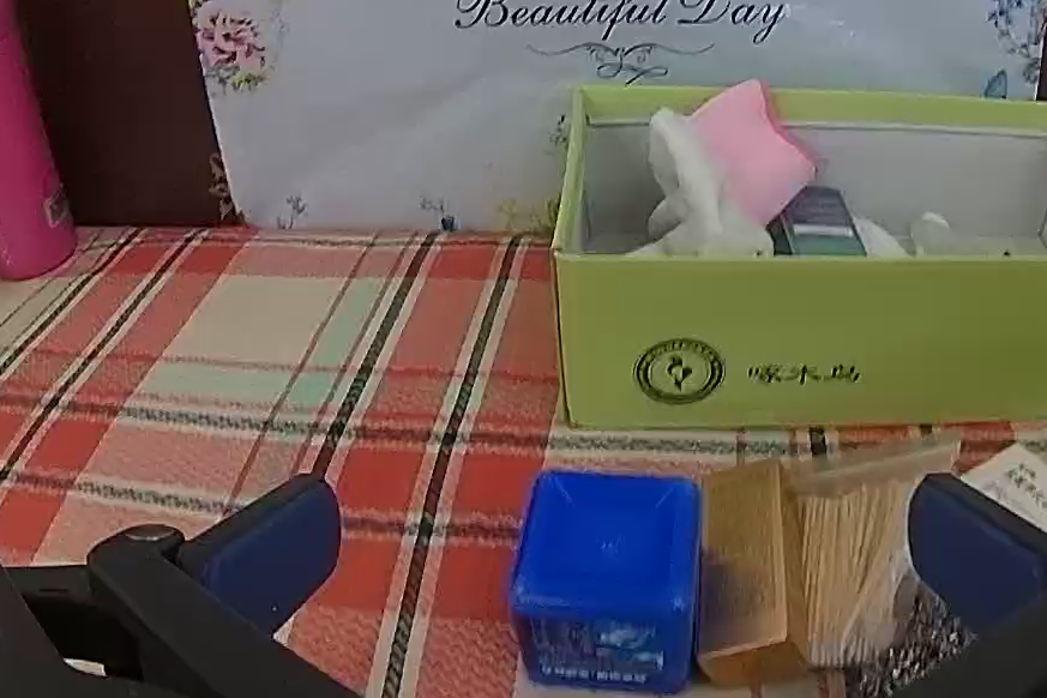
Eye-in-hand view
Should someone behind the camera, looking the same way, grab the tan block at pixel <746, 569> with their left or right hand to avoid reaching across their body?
right
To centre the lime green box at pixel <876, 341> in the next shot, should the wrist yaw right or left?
right
